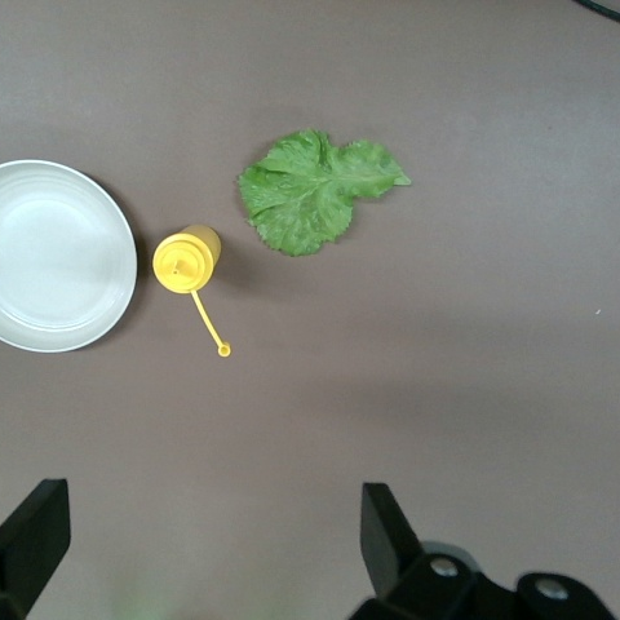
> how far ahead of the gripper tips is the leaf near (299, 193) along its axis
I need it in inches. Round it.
About 14 in along the axis.
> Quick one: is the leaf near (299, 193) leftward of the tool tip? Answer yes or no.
no
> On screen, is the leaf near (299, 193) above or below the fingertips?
In the image, the leaf near (299, 193) is above the fingertips.
